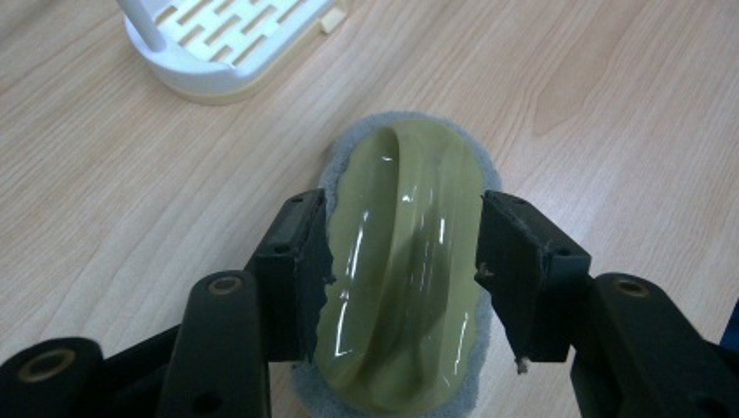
> Could you estimate how far pixel x=685, y=227 is from the camera? (in cm)
19.1 cm
> Is pixel x=37, y=77 less than 30 cm away from where the picture was taken?
yes
> What's the z-distance of pixel x=342, y=169 from the camera? (in cm)
16.1 cm
> Depth of pixel x=541, y=161 from the viewer? (in cm)
19.4 cm
> How far does pixel x=677, y=46 lie from the point of view of this shot? (in cm)
22.0 cm
> How far is pixel x=431, y=277 from where the picture was taken? (in cm)
13.2 cm
> Pixel x=14, y=166 — depth? (in cm)
17.5 cm
